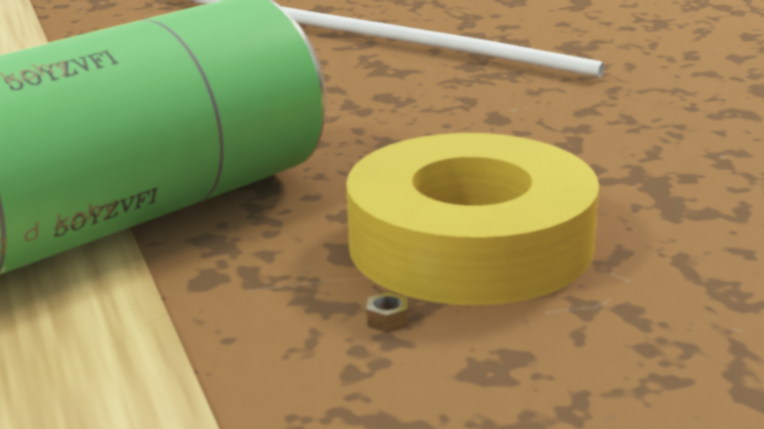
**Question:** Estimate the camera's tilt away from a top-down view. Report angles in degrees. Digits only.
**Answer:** 64

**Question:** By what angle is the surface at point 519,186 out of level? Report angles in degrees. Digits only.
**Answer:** 90

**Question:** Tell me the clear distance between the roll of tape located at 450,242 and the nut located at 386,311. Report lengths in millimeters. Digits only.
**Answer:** 8

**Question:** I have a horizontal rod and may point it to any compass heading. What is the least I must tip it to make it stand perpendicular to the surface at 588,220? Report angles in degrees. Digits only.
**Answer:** 0

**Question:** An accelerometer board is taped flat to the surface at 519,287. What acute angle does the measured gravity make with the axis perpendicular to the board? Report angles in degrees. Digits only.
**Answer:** 90

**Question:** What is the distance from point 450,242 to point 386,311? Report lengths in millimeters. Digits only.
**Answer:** 23

